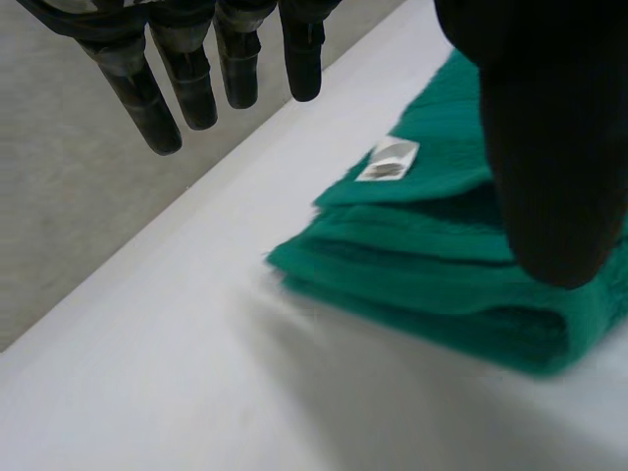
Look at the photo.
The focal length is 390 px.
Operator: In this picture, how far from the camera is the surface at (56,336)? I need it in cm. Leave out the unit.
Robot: 49.2
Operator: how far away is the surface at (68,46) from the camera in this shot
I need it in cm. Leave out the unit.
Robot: 54.3
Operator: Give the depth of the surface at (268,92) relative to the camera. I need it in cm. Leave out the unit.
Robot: 71.1
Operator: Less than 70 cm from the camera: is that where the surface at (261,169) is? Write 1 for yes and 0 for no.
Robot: 1
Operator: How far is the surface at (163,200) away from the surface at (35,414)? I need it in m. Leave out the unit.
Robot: 0.363
